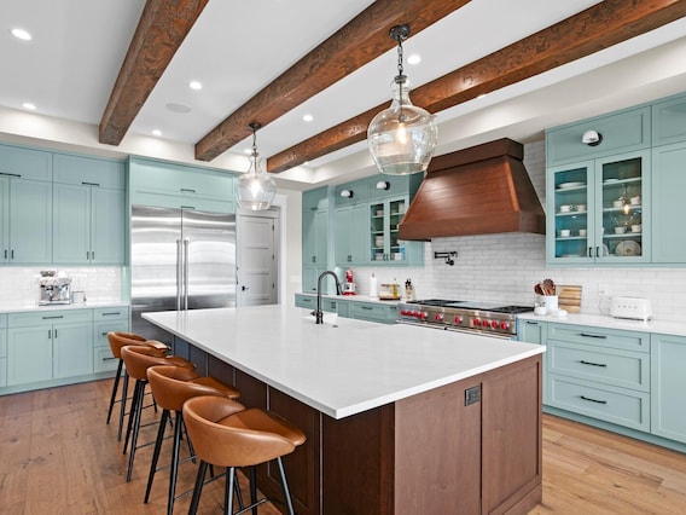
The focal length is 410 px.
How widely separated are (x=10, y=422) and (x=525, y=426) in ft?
13.4

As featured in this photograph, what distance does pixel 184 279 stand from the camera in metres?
5.24

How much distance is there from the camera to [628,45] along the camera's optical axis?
2746mm

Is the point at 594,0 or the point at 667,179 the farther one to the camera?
the point at 667,179

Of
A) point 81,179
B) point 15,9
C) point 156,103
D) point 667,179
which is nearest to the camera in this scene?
point 15,9

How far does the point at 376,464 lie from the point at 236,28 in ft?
8.63

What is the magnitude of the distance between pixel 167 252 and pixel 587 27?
15.6ft

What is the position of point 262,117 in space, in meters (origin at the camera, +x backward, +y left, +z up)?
(-3.71, 0.73, 1.27)

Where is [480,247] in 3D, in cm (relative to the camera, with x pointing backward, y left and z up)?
(-478, -161, 12)

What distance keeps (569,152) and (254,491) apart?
3674 mm

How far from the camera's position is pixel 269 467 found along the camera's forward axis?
2.24m

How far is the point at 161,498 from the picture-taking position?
92.1 inches

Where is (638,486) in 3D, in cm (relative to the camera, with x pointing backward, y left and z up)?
(-244, -178, -138)

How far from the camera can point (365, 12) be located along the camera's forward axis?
7.84ft

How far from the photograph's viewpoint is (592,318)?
352 cm

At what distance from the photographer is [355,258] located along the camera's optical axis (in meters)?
6.19

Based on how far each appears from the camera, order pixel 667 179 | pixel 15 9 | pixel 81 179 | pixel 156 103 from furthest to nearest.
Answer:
pixel 81 179 → pixel 156 103 → pixel 667 179 → pixel 15 9

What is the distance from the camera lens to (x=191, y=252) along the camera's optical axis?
17.5 feet

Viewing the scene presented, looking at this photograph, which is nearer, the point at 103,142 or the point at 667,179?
the point at 667,179

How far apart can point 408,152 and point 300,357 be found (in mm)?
1239

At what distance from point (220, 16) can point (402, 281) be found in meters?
4.13

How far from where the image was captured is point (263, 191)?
3.68 meters

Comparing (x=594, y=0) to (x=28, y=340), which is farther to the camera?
(x=28, y=340)
